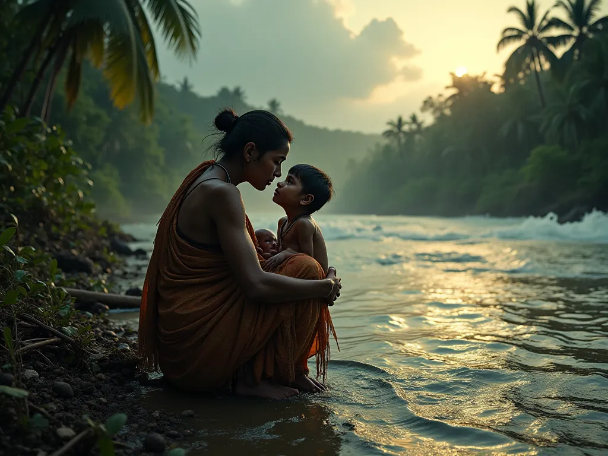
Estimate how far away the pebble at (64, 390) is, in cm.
210.4
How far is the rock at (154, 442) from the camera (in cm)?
171.8
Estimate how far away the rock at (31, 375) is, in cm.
216.6
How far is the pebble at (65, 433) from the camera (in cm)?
159.9
